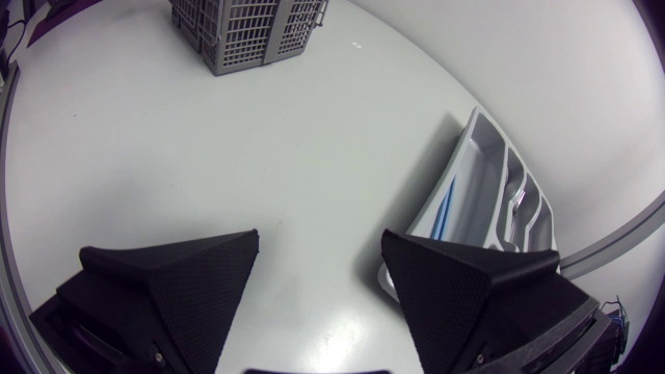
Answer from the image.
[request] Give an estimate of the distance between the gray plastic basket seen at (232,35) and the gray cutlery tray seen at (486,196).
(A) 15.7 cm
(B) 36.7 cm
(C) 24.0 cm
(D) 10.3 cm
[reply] (B)
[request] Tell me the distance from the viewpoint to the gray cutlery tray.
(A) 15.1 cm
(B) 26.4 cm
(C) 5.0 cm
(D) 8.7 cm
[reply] (B)
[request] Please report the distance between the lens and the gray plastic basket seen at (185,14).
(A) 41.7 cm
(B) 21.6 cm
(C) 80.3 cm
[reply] (B)
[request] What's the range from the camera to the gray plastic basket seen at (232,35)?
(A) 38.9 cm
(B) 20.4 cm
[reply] (B)
